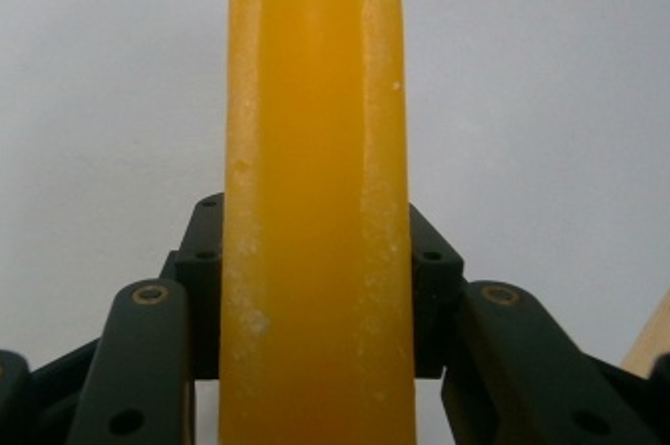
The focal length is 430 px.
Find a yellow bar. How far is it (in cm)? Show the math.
Position in the image: (317, 392)
Edge pixels: (225, 238), (408, 238)
Span in pixels = 408 - 225 = 183 px
Real span ~ 3.2 cm
Distance from the camera = focal length * real span / span in pixels = 430 * 3.2 / 183 = 7.5 cm
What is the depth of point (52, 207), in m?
0.17
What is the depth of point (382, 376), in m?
0.07
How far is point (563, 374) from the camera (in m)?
0.06
